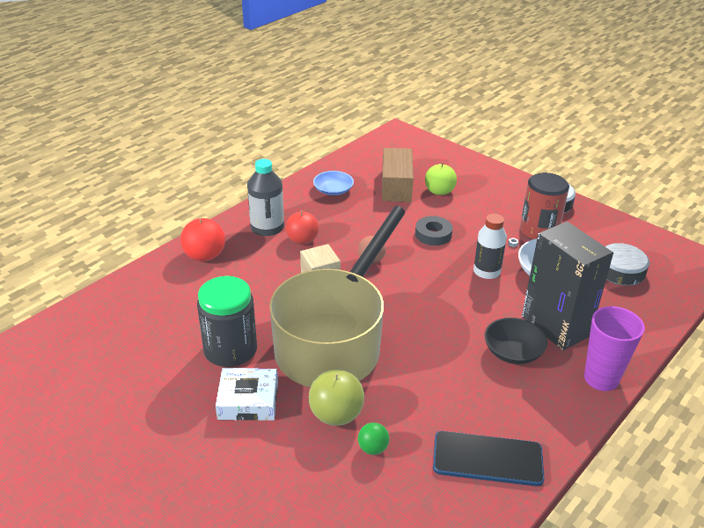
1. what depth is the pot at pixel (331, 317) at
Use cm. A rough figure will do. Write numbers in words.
one hundred twenty-eight centimetres
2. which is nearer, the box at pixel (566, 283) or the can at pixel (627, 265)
the box
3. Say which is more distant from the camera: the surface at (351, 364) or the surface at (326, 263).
the surface at (326, 263)
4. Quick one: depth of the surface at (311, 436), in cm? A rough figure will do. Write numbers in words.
one hundred nine centimetres
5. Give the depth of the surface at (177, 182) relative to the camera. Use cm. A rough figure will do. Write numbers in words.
two hundred seventy-four centimetres
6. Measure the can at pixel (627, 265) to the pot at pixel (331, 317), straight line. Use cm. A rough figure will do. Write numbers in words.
fifty-two centimetres
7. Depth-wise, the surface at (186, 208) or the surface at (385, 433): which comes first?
the surface at (385, 433)
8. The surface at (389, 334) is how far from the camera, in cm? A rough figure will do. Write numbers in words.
one hundred twenty-five centimetres
